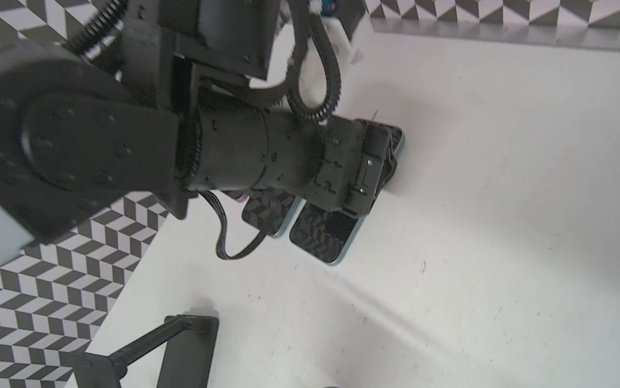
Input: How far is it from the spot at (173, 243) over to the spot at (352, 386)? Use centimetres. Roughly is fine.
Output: Approximately 31 centimetres.
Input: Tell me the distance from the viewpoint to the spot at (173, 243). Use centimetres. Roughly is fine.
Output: Approximately 45 centimetres.
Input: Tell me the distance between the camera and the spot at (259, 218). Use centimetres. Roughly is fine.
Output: Approximately 38 centimetres.
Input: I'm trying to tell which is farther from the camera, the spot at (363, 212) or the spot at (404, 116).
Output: The spot at (404, 116).
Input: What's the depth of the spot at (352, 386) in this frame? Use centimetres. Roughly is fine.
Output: Approximately 26 centimetres.
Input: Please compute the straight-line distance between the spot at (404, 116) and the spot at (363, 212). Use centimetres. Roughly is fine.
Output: Approximately 13 centimetres.
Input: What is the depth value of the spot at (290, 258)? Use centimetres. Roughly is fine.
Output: Approximately 35 centimetres.
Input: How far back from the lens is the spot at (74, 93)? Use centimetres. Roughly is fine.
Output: Approximately 13 centimetres.
